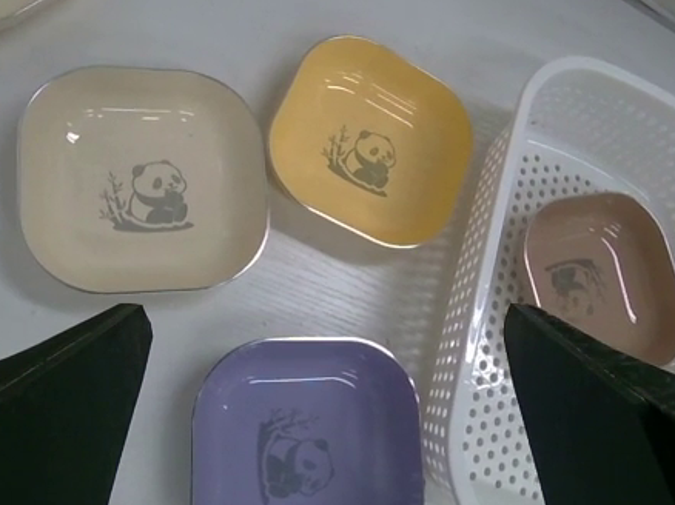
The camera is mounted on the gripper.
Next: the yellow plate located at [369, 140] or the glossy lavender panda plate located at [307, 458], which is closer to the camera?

For the yellow plate located at [369, 140] versus the glossy lavender panda plate located at [307, 458], closer to the camera is the glossy lavender panda plate.

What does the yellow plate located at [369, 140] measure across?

Edge to edge, the yellow plate located at [369, 140] spans 5.5 inches.

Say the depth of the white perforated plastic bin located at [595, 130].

Measured from the camera, the white perforated plastic bin located at [595, 130] is 19.6 inches away.

